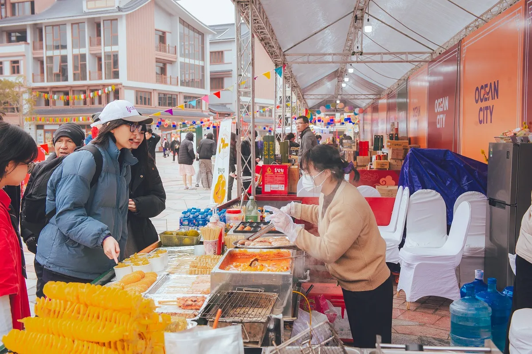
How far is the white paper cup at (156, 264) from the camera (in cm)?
281.8
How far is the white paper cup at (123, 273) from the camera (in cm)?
257.4
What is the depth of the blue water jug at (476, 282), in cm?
377.0
